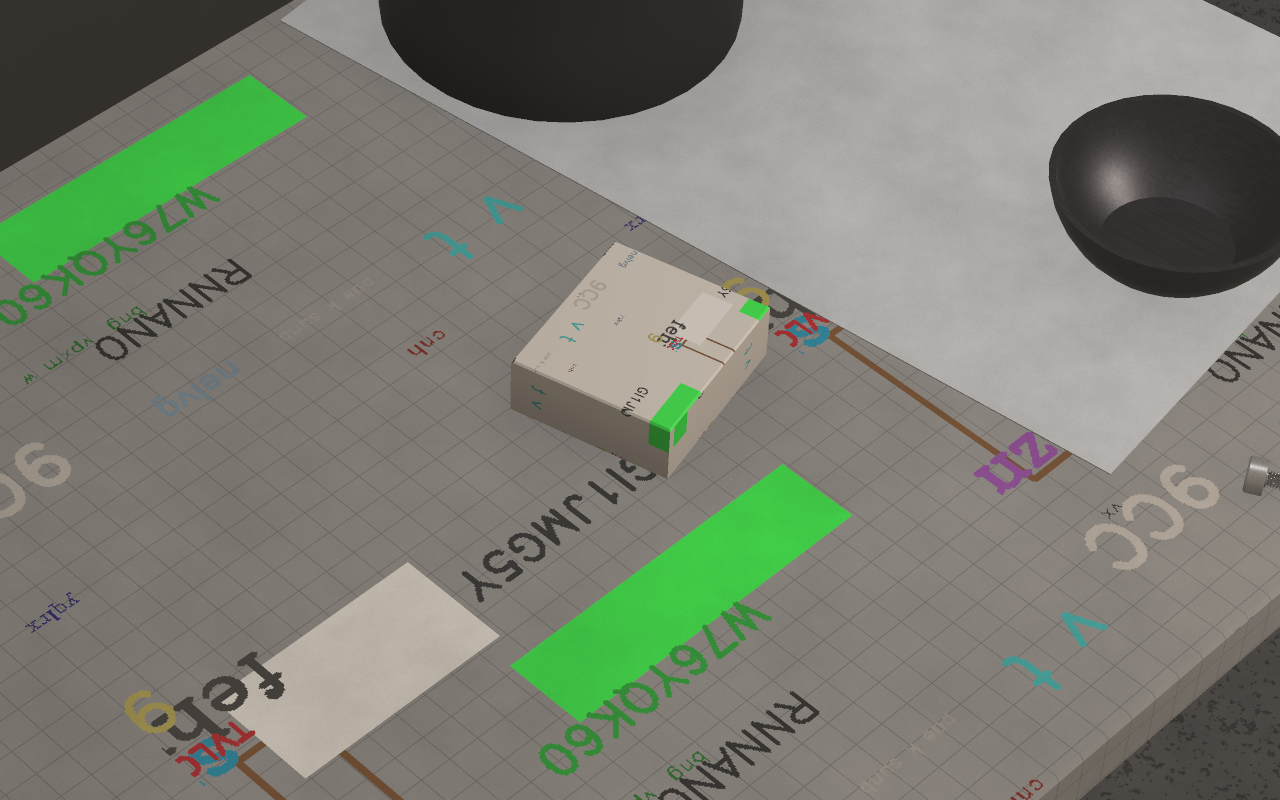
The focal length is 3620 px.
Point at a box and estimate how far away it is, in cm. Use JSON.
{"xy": [639, 359], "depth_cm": 144.6}
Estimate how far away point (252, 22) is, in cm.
207.1
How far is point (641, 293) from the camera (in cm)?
147.2
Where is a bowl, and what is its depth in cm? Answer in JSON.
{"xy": [1170, 193], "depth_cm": 155.8}
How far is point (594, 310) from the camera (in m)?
1.464
